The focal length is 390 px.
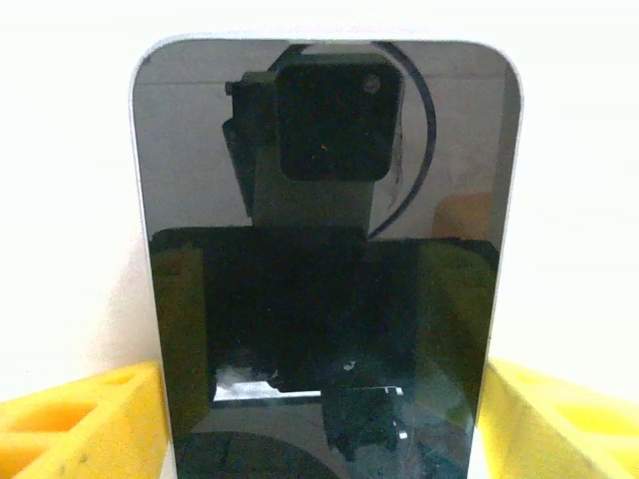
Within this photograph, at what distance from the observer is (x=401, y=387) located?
0.294 ft

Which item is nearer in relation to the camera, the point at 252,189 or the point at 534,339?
the point at 252,189

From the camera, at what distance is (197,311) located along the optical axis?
3.26 inches

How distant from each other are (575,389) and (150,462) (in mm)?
85

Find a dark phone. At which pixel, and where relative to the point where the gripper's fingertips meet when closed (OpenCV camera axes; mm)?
(324, 249), offset (0, -32, -14)

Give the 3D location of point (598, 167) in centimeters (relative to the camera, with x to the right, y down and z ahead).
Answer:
(6.3, -1.6, 8.7)

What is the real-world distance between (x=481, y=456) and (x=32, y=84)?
0.397 feet

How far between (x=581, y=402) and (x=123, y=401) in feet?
0.274

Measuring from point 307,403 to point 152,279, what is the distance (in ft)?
0.145

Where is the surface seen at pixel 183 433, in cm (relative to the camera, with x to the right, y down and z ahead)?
(-3.1, 4.5, 8.9)

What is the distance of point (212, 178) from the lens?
76mm

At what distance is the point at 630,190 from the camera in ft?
0.290

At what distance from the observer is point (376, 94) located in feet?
0.238

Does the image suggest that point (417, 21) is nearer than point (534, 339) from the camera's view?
Yes

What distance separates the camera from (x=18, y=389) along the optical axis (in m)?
0.095

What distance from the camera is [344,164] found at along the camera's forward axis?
0.248ft

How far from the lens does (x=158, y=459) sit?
0.082m
